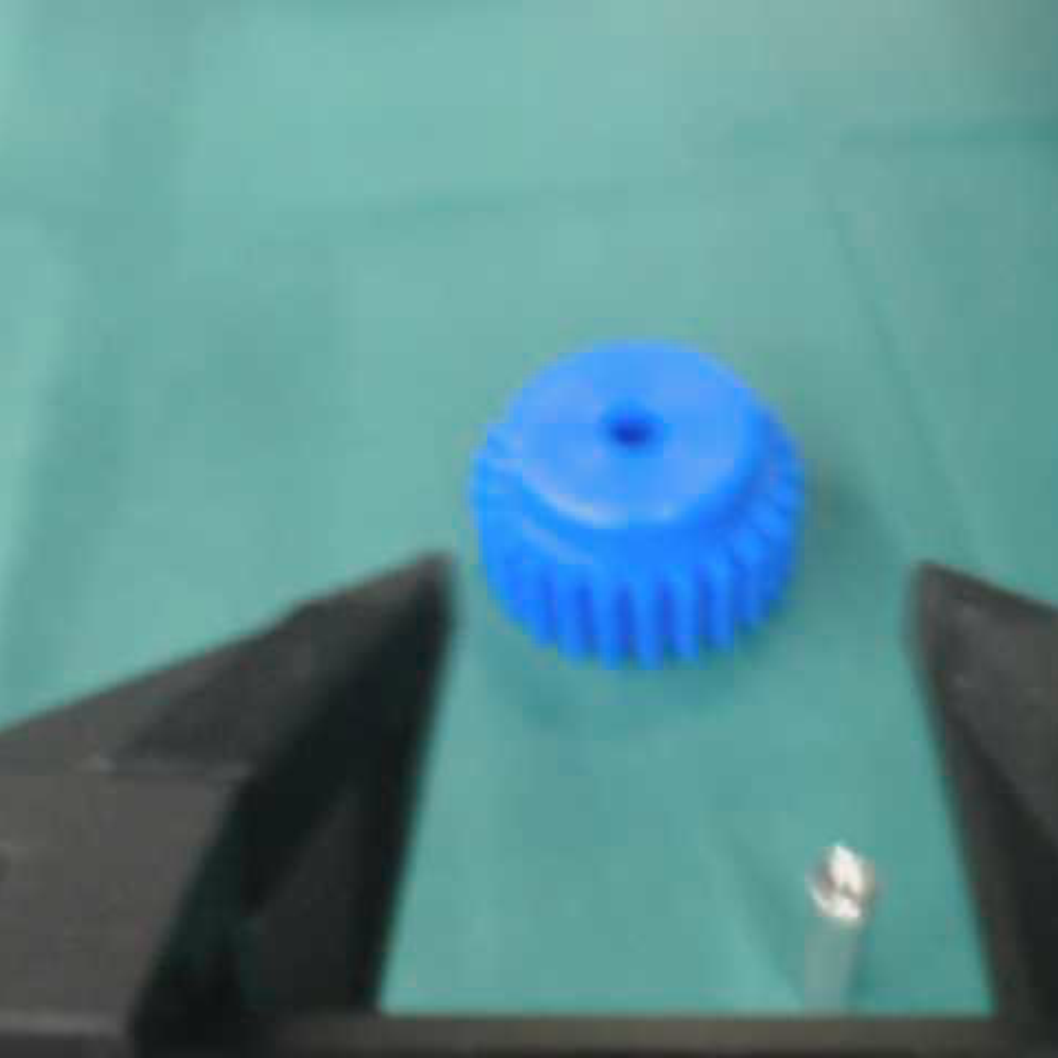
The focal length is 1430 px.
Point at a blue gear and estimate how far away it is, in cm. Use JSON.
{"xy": [638, 490], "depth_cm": 32.2}
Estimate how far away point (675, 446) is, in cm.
33.1
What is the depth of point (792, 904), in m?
0.302
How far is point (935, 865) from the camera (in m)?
0.307
